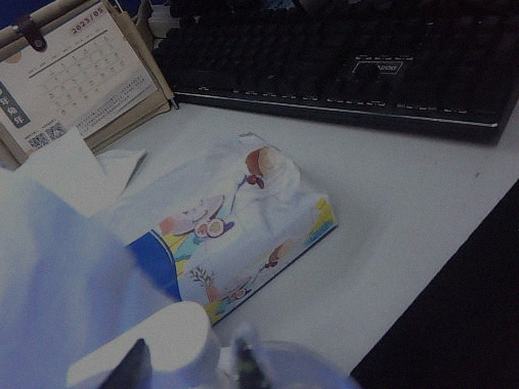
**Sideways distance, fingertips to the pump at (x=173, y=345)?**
Left 0.3 in

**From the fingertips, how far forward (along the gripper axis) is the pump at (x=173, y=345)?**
0.7 in

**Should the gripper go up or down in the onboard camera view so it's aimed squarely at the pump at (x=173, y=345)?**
Down

